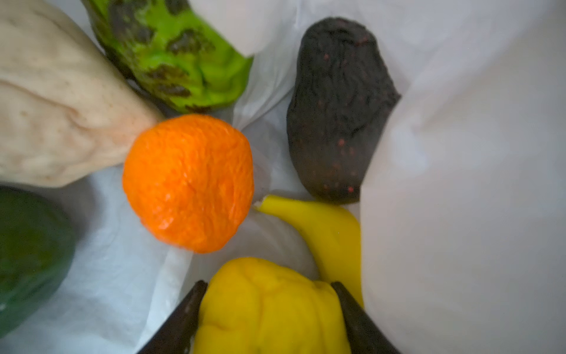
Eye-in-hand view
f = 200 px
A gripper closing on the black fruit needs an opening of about 0.042 m.
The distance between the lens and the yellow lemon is 0.068 m.
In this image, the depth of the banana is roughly 0.103 m.
